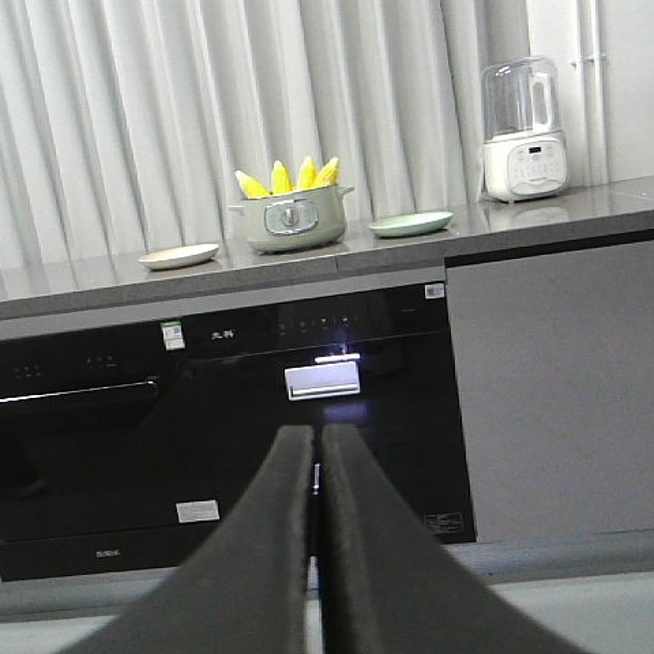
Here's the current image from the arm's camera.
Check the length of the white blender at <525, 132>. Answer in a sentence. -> The estimated length of the white blender at <525, 132> is 0.37 metres.
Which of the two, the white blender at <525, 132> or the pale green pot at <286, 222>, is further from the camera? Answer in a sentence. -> Of the white blender at <525, 132> and the pale green pot at <286, 222>, the one with the larger depth is the white blender.
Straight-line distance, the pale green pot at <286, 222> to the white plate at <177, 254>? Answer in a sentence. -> As the crow flies, the pale green pot at <286, 222> to the white plate at <177, 254> is 0.33 metres.
